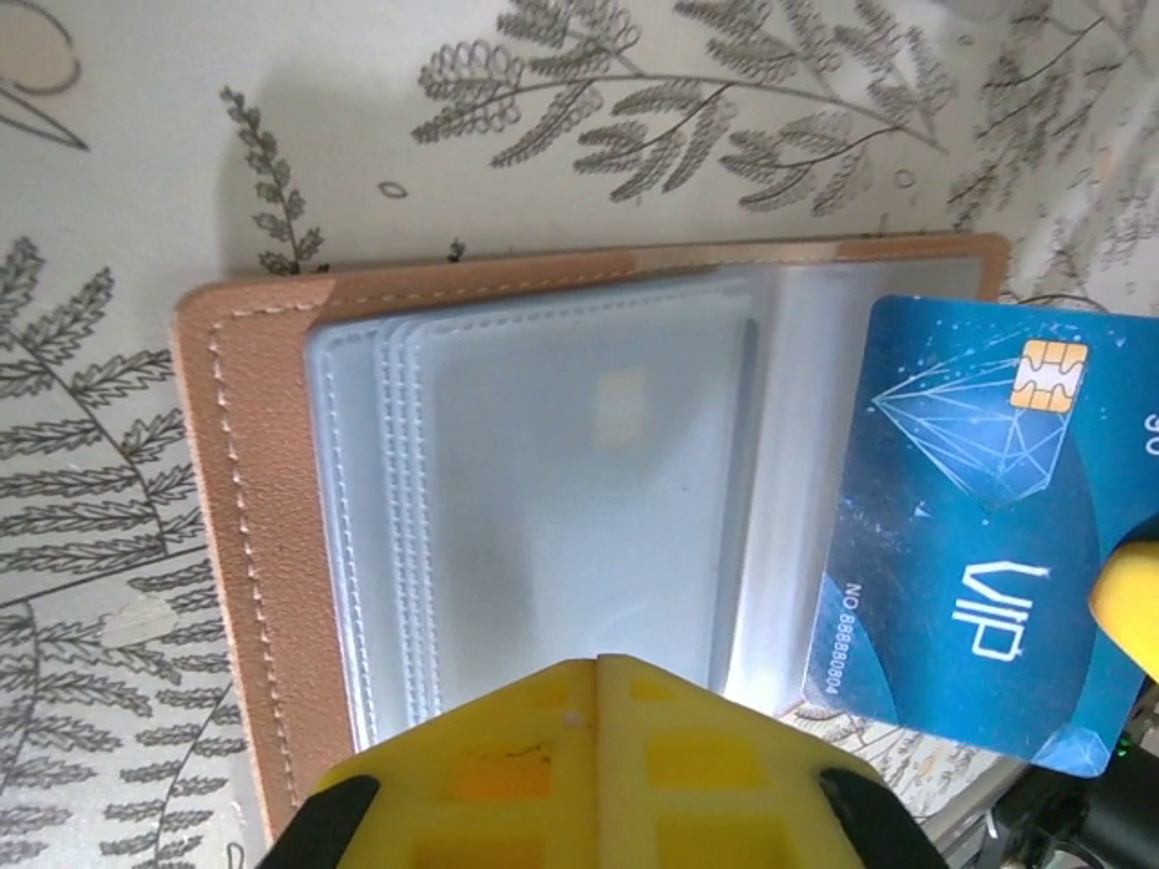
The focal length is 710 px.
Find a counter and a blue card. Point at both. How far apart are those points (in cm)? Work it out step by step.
Counter: pixel (147, 147), depth ≈ 6.6 cm
Blue card: pixel (978, 545), depth ≈ 12.0 cm
Gap across the image ≈ 11.9 cm
Depth gap = 12.0 - 6.6 = 5.4 cm
Straight-line distance = √(gap across the image² + depth gap²) = √(11.9² + 5.4²) = 13.1 cm
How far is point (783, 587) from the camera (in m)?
0.136
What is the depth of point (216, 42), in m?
0.067
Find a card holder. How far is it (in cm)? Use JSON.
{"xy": [256, 525], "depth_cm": 7.7}
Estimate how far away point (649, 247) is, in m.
0.105
